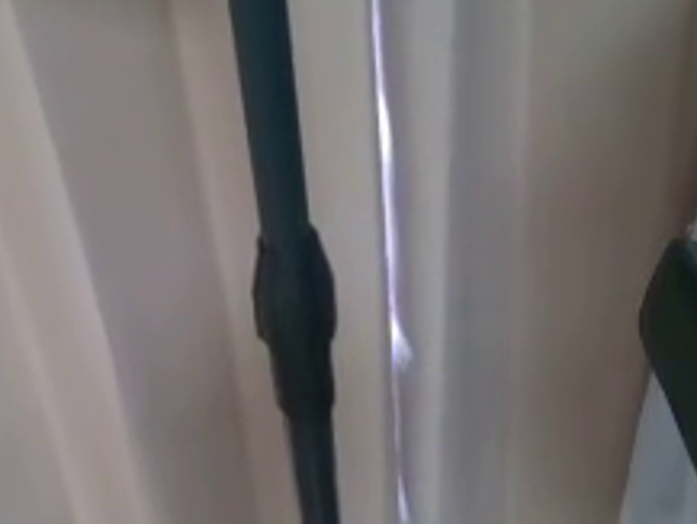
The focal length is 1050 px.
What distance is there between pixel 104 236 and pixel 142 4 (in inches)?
7.11

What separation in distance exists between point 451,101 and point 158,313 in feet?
0.882

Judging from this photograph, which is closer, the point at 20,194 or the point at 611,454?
the point at 20,194

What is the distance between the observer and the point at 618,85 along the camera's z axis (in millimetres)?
754

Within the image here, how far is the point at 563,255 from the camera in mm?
852

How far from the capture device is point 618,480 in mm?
1061

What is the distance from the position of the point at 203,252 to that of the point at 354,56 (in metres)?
0.182

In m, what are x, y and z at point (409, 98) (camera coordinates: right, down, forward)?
(0.036, -0.107, 0.707)

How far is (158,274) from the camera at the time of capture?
30.29 inches

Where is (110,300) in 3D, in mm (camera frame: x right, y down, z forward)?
(-181, 29, 777)

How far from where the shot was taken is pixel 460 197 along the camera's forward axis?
77.1cm

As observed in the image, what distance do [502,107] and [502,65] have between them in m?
0.033

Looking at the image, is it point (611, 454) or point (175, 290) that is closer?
point (175, 290)

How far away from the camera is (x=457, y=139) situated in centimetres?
73.8

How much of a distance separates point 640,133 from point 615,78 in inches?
2.24

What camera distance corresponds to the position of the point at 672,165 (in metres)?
0.812

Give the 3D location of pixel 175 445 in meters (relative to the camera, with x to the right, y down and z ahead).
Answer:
(-0.153, 0.160, 0.899)

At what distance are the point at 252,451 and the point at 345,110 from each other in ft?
1.150

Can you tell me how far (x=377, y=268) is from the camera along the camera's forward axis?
80.3 centimetres

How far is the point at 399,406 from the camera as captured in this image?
0.911m
